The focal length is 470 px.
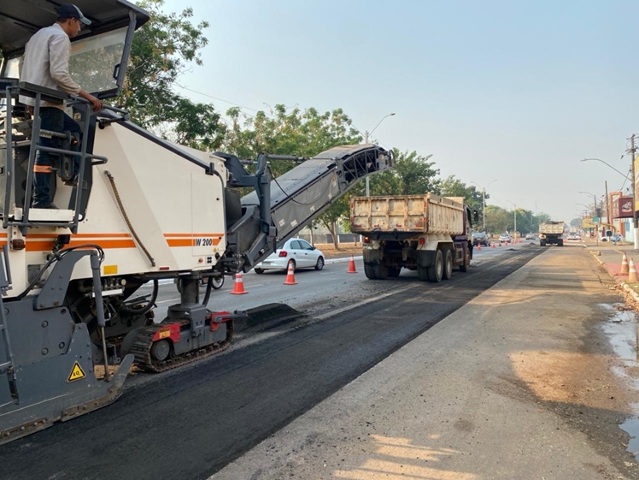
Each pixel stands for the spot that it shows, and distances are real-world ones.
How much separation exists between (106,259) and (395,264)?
1198 cm

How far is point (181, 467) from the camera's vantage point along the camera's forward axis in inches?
132

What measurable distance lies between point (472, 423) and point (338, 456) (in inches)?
54.4

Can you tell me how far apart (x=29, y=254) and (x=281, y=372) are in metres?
2.97

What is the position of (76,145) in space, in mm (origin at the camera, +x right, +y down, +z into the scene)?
(-2117, -819, 4059)

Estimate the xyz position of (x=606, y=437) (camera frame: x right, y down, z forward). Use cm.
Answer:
(241, 166, 392)

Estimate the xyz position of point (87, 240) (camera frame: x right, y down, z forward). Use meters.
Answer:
(-2.15, 0.00, 4.31)

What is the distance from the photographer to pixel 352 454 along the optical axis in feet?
11.6

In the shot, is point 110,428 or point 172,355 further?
point 172,355

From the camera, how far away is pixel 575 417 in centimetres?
432

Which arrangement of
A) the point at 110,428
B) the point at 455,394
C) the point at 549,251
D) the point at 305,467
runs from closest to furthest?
the point at 305,467
the point at 110,428
the point at 455,394
the point at 549,251

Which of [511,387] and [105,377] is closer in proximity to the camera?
[105,377]

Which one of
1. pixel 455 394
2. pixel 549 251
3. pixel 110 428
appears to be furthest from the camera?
pixel 549 251

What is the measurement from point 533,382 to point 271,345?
3.50m

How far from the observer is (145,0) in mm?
15680

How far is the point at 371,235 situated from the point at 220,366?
31.7 ft

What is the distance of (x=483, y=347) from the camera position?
6.72 meters

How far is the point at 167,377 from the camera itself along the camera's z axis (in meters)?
5.25

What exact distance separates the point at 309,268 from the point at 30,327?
17272mm

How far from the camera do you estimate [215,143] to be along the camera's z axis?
58.6 ft

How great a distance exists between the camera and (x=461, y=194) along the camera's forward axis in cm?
6944

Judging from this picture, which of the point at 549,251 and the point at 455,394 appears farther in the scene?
the point at 549,251

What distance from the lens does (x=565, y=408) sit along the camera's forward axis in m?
4.54
